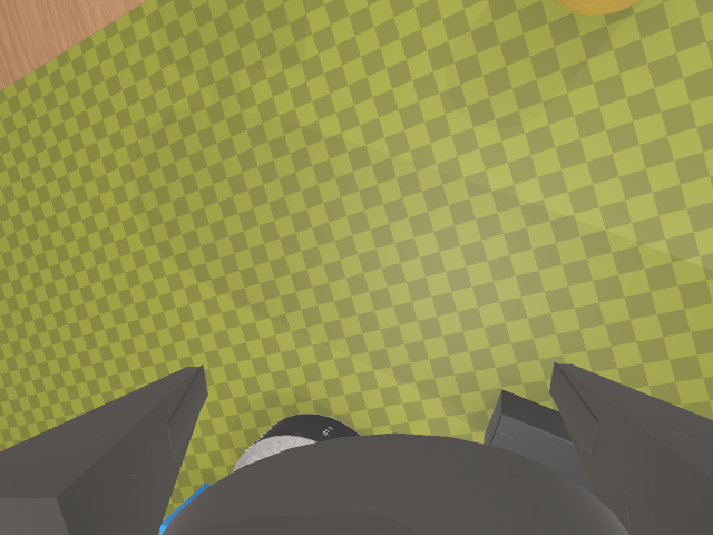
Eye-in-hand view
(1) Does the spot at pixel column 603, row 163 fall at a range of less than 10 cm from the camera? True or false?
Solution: False
